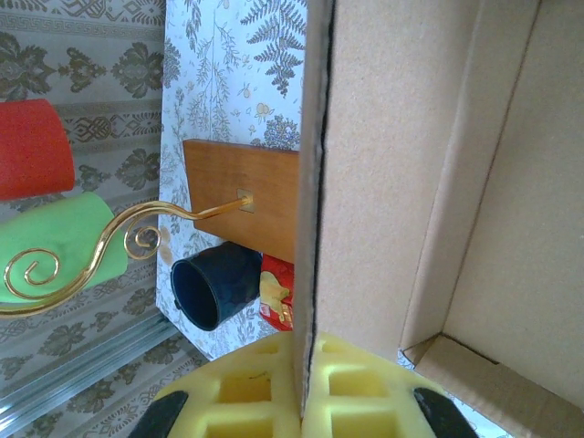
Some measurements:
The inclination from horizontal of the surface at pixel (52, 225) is 84 deg.
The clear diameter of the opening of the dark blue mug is 8 centimeters.
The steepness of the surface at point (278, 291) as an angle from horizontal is 8 deg.
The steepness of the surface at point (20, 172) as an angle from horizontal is 76 deg.
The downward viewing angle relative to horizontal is 46 deg.
